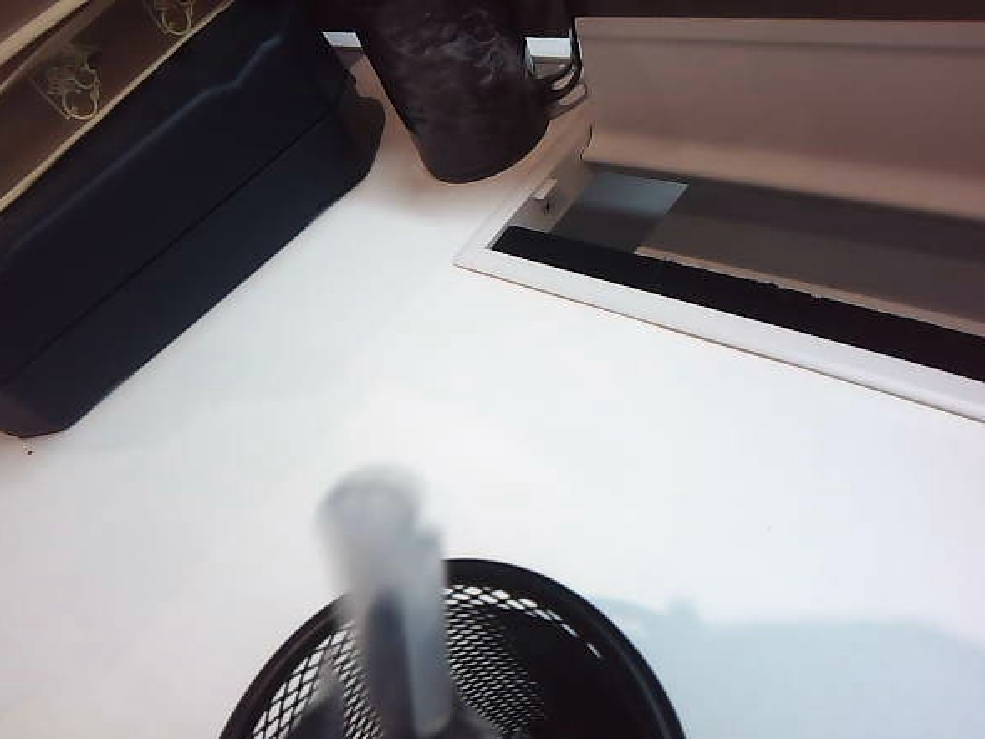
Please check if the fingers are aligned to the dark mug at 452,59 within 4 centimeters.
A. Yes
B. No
A
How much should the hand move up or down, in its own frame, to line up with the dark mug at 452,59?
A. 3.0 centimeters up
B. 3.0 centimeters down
A
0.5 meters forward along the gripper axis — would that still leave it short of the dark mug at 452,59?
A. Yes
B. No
B
